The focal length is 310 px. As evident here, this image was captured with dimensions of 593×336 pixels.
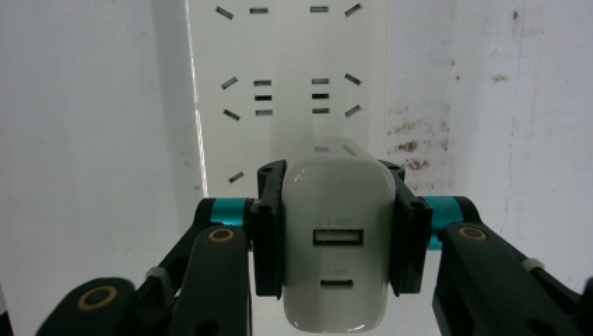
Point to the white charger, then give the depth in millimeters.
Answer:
[337, 245], 82 millimeters

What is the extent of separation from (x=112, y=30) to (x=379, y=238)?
159 mm

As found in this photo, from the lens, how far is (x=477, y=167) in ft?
0.57

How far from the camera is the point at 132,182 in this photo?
0.17 meters

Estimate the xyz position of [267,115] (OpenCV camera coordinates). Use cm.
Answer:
(-1.2, -2.3, 13.4)

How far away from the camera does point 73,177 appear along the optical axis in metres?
0.17

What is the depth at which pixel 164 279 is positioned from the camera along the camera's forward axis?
6.5 cm

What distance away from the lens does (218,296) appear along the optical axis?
0.173 feet

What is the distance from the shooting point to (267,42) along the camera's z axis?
0.13 m

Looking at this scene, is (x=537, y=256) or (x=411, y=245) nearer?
(x=411, y=245)

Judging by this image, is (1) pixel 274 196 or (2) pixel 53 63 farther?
(2) pixel 53 63

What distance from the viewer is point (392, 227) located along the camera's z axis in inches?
3.28

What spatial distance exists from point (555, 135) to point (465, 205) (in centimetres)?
13.5

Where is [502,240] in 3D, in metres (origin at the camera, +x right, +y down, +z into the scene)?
(0.047, 0.016, 0.068)

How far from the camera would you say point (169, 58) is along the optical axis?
15.4 centimetres

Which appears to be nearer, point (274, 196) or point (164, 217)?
point (274, 196)

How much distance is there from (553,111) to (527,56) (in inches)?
1.37

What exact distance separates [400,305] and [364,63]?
0.15 meters
